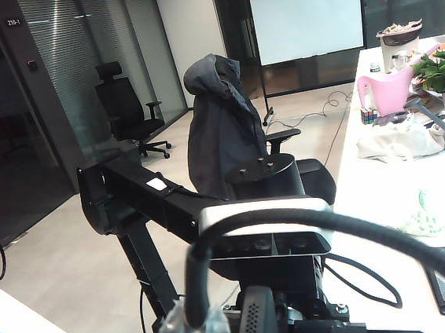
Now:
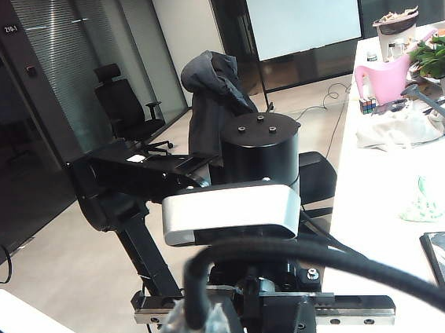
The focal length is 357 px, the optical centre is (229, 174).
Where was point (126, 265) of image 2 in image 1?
[120, 264]
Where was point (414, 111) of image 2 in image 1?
[415, 123]
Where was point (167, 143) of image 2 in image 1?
[165, 143]
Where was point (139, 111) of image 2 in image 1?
[139, 111]
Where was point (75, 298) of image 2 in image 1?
[67, 296]
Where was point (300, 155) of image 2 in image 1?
[300, 161]
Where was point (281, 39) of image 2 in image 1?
[283, 45]
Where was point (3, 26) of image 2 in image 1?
[6, 19]
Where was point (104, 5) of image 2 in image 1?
[109, 1]
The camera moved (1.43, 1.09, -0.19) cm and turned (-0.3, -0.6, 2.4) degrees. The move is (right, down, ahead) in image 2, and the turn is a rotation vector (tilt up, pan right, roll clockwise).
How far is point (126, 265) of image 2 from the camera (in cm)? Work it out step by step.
Match in image 1: (120, 264)
Lens distortion: small
Without the rotation = (120, 264) rotated by (0.3, 0.6, -2.4) degrees = (128, 266)
Shift in x = 128 - 126 = 2 px, too small to triangulate
Depth: about 252.8 cm
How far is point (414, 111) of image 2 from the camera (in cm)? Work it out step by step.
Match in image 1: (415, 123)
Lens distortion: small
Without the rotation = (415, 123) rotated by (0.3, 0.6, -2.4) degrees = (418, 113)
Shift in x = 418 - 414 = 4 px, too small to triangulate
Depth: about 123.7 cm
